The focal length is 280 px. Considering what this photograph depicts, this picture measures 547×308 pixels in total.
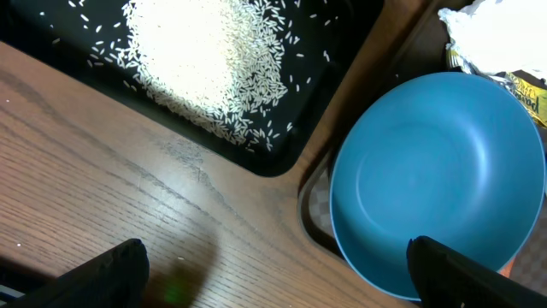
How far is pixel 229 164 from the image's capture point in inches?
10.25

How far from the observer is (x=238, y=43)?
9.62 inches

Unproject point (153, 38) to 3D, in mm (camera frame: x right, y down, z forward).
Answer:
(-104, -100, 235)

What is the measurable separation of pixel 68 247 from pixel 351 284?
280mm

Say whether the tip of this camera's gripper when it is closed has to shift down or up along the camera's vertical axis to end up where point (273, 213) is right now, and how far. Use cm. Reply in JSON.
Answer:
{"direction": "down", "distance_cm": 2.4}

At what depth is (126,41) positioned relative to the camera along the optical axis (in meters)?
0.233

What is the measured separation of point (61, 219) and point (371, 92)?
1.013ft

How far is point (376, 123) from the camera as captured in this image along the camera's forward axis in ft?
0.855

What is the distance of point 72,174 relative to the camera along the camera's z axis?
24.5 cm

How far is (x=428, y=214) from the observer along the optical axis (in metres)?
0.290

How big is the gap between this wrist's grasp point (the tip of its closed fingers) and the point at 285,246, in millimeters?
193

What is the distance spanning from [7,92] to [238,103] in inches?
7.57

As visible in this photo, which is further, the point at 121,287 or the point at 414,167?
the point at 414,167

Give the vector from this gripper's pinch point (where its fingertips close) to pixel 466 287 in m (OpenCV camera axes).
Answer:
(0.048, -0.001, -0.028)

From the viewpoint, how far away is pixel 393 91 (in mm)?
230

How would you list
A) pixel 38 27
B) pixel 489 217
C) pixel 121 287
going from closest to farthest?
pixel 121 287 → pixel 38 27 → pixel 489 217

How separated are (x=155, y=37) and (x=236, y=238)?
7.72 inches

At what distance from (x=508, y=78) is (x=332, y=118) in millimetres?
182

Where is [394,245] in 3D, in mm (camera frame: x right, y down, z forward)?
(123, 95, 287)

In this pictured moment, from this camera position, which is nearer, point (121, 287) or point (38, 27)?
point (121, 287)

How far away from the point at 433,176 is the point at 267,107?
0.185 metres

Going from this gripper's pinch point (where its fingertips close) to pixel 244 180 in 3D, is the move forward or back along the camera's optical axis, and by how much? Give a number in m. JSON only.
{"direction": "forward", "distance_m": 0.169}

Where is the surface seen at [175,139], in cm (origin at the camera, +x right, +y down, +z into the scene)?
(-9.1, -1.4, 25.1)

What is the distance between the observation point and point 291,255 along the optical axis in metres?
0.281

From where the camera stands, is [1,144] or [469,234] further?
[469,234]

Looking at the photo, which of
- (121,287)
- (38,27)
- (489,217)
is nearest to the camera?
(121,287)

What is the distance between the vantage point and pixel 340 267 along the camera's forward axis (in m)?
0.290
